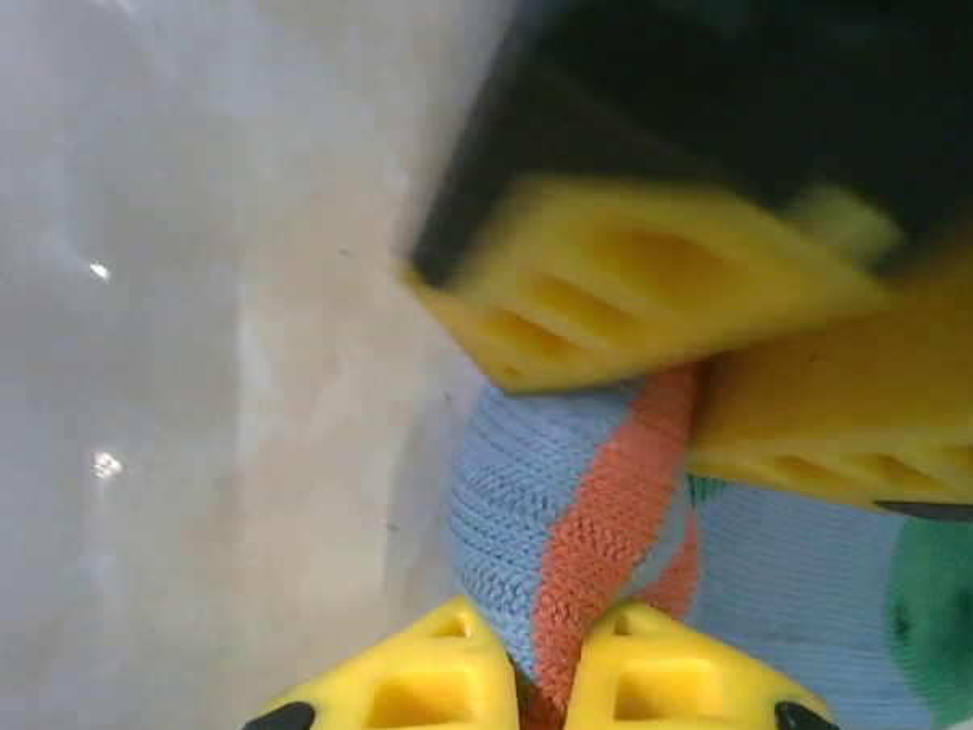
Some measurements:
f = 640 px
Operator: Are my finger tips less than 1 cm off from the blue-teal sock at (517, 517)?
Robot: no
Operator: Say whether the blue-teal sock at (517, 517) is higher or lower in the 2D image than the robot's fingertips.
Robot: higher
